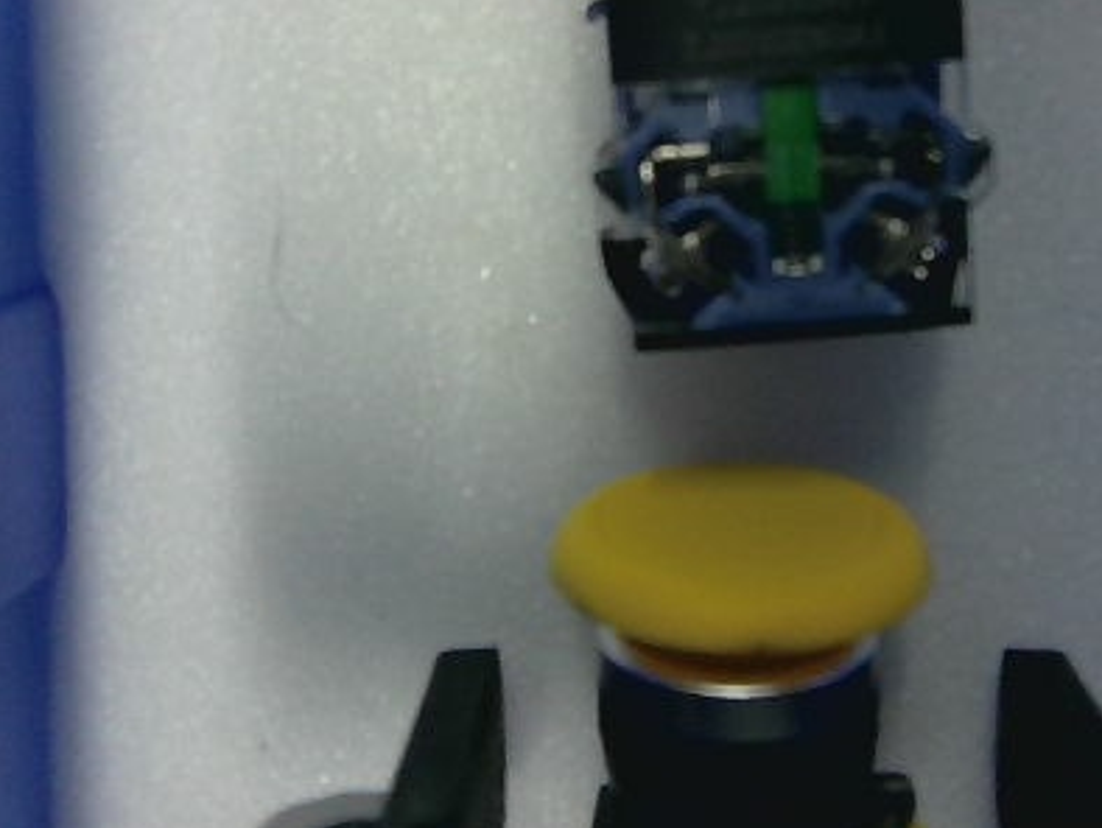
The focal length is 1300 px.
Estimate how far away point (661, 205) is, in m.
0.12
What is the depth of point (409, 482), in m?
0.15
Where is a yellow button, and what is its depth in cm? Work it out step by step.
Position in the image: (736, 566)
Endpoints: (549, 565), (929, 565)
Size in pixels = 929 - 549 = 380 px
Real size ≈ 3.9 cm
Depth = focal length · real size / size in pixels = 1300 · 3.9 / 380 = 13.3 cm
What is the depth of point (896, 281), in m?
0.12
